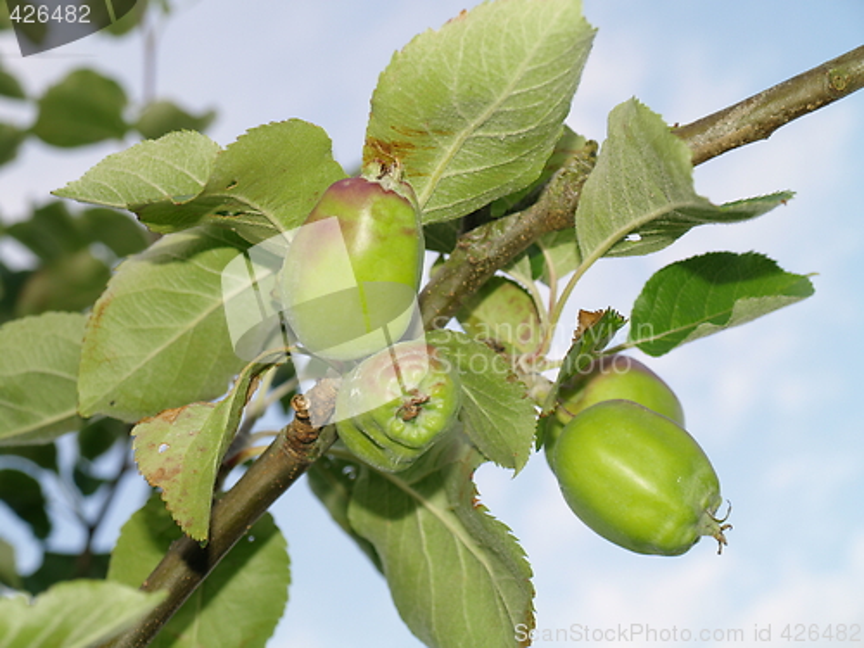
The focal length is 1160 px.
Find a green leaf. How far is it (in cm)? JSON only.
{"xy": [216, 178], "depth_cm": 19.5}
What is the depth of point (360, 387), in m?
0.188
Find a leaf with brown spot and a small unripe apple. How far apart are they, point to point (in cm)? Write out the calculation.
Leaf with brown spot: at (192, 451), depth ~ 20.1 cm
Small unripe apple: at (355, 270), depth ~ 18.3 cm
Difference across the image ~ 4.2 cm
Depth difference = 20.1 - 18.3 = 1.8 cm
Total distance = sqrt(difference across the image**2 + depth difference**2) = sqrt(4.2**2 + 1.8**2) = 4.6 cm
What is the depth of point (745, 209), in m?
0.191
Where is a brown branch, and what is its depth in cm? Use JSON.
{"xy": [503, 241], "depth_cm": 22.8}
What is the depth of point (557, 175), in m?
0.231
